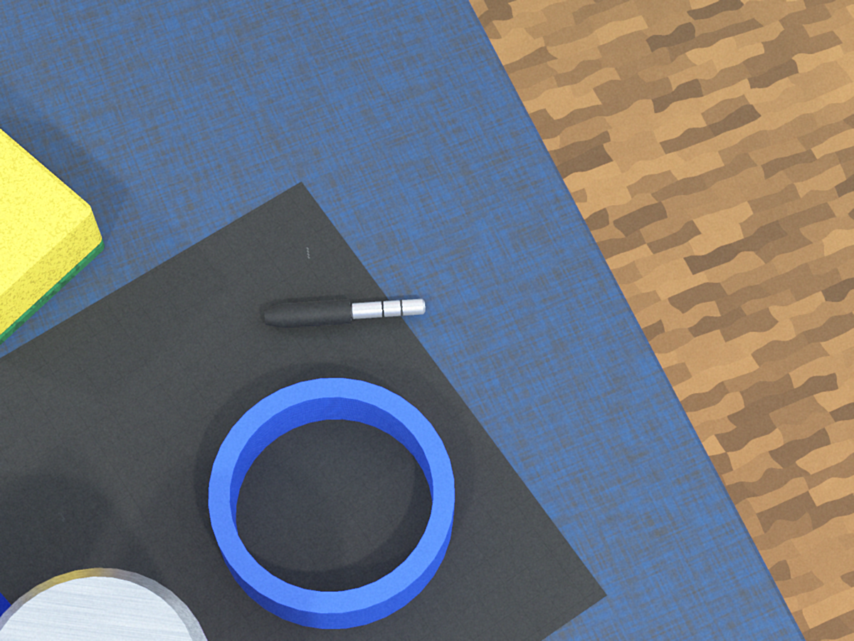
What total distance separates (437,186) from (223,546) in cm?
18.3

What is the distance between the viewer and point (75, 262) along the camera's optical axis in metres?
0.683

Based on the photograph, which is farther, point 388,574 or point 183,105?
point 183,105

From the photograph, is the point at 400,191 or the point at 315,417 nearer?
the point at 315,417

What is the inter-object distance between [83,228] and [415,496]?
0.169m

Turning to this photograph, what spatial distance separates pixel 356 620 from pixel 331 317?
12.3 centimetres

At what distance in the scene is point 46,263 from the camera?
26.15 inches

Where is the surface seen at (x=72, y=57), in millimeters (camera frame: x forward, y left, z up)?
(734, 154, 114)

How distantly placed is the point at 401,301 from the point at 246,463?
91 mm

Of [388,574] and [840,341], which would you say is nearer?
[388,574]

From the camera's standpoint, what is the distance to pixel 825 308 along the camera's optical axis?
4.804 ft

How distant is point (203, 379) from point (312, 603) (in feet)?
0.362

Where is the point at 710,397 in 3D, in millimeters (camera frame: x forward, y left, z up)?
(1430, -240, -65)

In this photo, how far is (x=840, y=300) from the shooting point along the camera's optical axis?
1467mm

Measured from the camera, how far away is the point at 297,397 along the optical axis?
2.115 feet

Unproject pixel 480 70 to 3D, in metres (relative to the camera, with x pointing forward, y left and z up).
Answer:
(0.733, -0.023, 0.108)

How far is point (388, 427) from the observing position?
0.658m

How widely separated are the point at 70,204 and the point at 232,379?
0.094 m

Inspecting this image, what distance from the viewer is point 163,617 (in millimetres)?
523

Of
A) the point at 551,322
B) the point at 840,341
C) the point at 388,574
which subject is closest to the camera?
the point at 388,574

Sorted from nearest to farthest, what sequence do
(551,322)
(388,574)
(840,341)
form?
(388,574)
(551,322)
(840,341)

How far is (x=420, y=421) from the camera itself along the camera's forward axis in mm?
641

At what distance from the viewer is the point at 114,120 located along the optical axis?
0.721 meters
